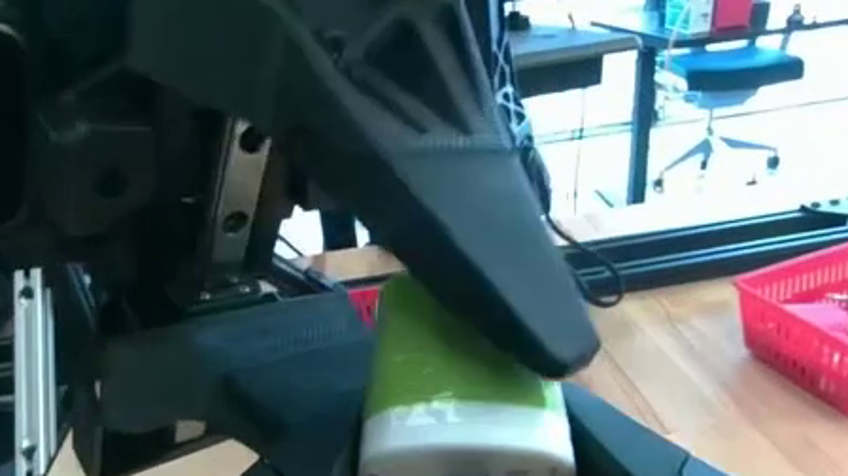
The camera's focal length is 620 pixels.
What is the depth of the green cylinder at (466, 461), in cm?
8.2
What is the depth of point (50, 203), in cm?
11.8
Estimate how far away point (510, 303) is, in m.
0.09
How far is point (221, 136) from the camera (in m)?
0.12
